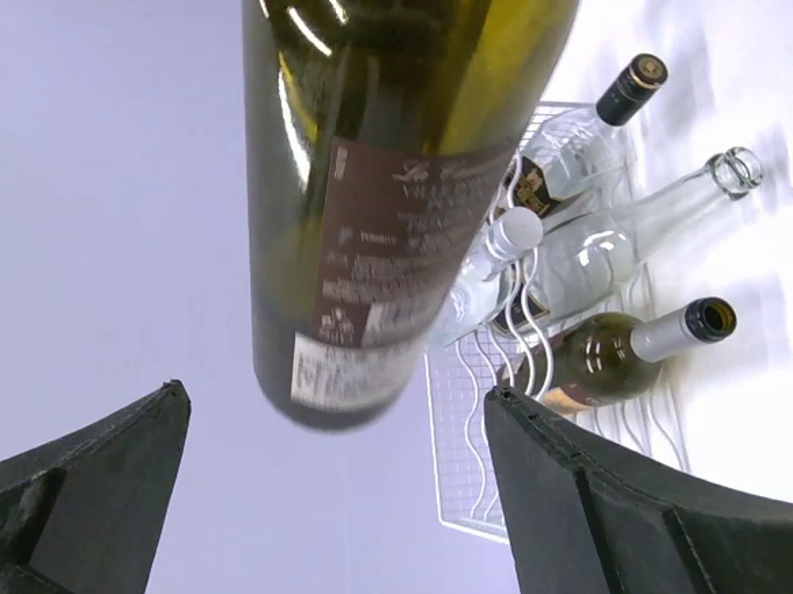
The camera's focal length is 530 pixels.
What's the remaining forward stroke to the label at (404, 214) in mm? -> Roughly 27 millimeters
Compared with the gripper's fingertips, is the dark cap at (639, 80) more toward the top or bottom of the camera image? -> Top
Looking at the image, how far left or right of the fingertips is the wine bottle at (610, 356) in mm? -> 201 millimeters right
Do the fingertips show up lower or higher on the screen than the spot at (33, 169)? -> Lower
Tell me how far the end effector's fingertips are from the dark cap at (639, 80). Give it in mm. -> Roughly 370 millimeters
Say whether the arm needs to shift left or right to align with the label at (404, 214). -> Right
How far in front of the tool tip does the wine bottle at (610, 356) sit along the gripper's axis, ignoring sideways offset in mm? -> Roughly 171 millimeters
